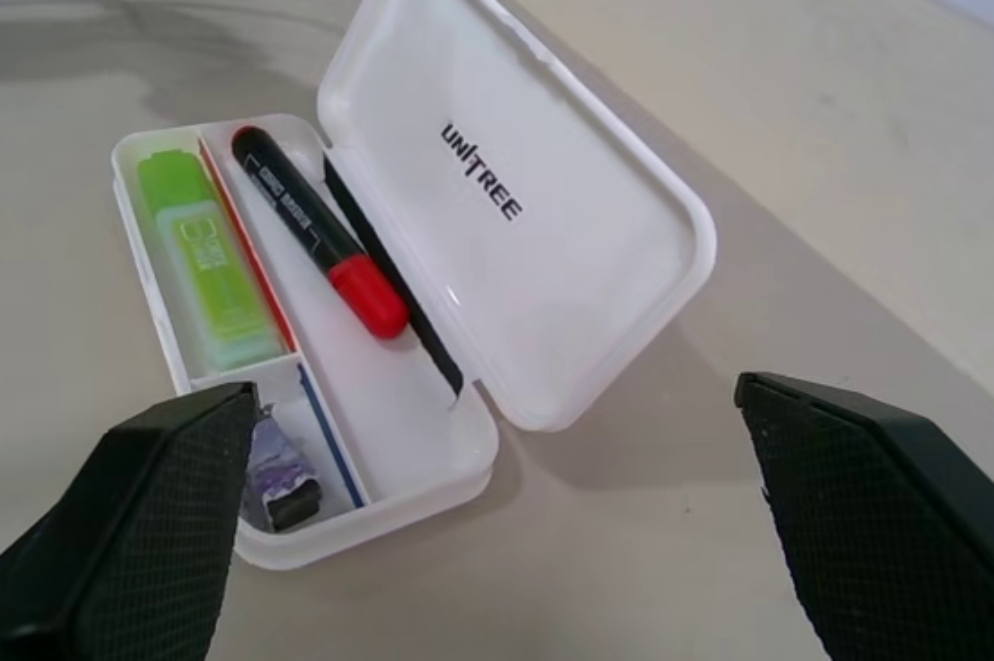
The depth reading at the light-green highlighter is 26.6 cm.
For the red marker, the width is 1.8 cm.
